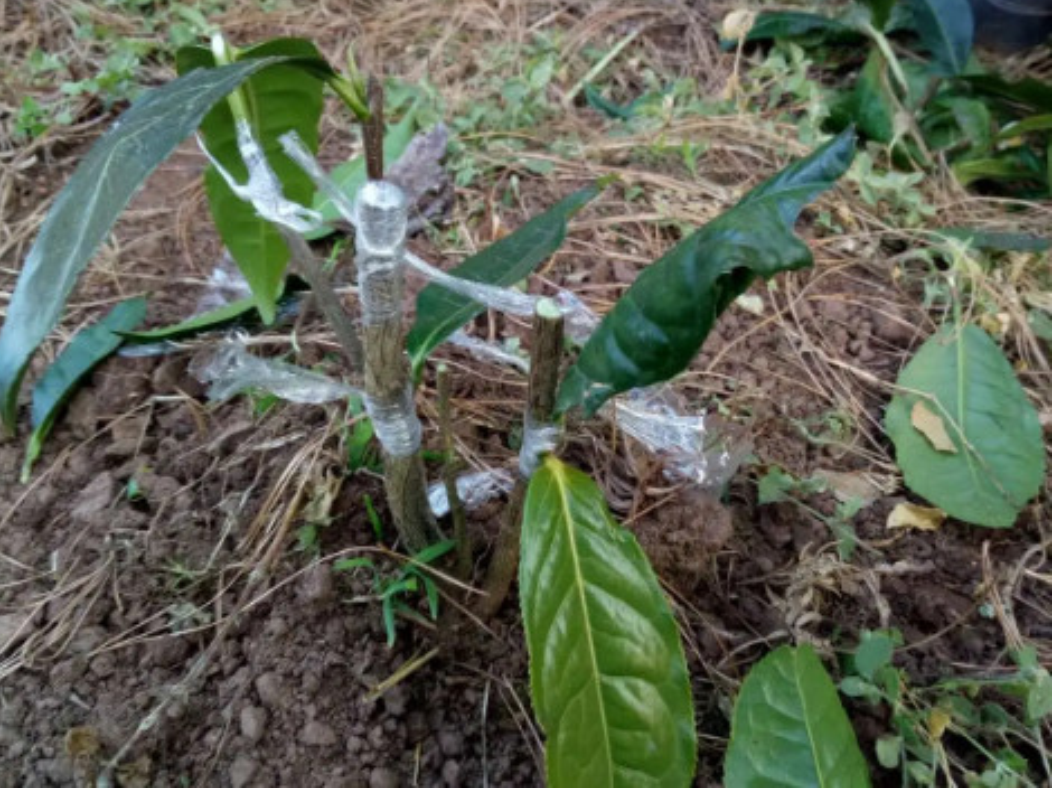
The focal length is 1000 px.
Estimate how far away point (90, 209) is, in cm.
27.2
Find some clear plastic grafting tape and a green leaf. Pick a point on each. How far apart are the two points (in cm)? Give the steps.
Clear plastic grafting tape: pixel (386, 303), depth: about 33.2 cm
Green leaf: pixel (99, 211), depth: about 27.1 cm
Difference across the image: about 7.7 cm
Depth difference = 33.2 - 27.1 = 6.1 cm
Total distance = sqrt(difference across the image^2 + depth difference^2) = sqrt(7.7^2 + 6.1^2) = 9.8 cm
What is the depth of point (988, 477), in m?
0.487
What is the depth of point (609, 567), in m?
0.319
